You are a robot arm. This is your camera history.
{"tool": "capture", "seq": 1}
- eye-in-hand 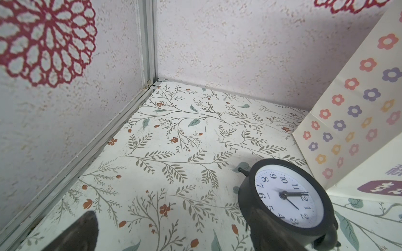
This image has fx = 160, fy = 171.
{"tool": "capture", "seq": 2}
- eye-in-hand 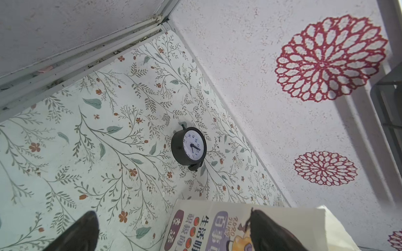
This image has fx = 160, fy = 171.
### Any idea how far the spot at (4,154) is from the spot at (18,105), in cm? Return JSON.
{"estimate_cm": 7.5}

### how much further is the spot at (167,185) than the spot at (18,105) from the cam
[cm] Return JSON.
{"estimate_cm": 14.7}

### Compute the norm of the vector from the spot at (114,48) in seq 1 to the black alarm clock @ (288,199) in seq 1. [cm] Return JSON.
{"estimate_cm": 38.1}

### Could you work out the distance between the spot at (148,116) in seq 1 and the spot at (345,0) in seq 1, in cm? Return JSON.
{"estimate_cm": 40.7}

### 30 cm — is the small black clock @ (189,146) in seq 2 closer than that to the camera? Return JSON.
{"estimate": false}

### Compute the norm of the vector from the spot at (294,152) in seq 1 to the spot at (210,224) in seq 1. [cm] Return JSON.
{"estimate_cm": 19.5}

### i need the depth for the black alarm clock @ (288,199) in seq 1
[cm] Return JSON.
{"estimate_cm": 19.8}

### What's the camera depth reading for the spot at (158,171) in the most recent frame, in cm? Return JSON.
{"estimate_cm": 34.8}

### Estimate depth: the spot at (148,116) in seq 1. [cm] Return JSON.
{"estimate_cm": 31.6}

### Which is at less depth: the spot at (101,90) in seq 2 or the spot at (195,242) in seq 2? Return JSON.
{"estimate": "spot at (195,242) in seq 2"}

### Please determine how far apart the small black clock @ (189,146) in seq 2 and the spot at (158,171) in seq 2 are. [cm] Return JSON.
{"estimate_cm": 9.4}

